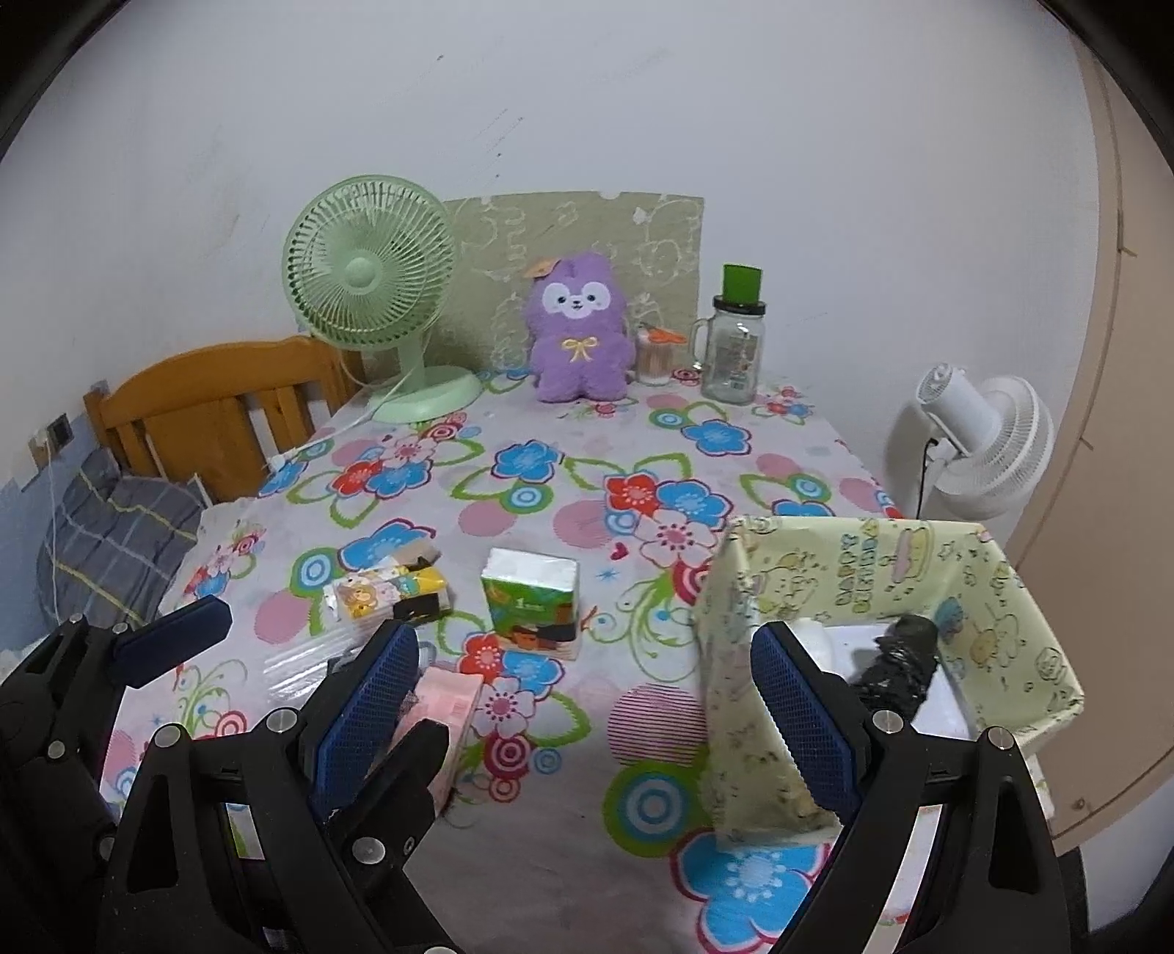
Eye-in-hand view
Which of the box at (532, 591) or the purple plush would need the larger backdrop to be photographed in full?
(A) the box
(B) the purple plush
(B)

Would it be wrong to call the purple plush the larger one compared with the box at (532, 591)?
(A) no
(B) yes
(A)

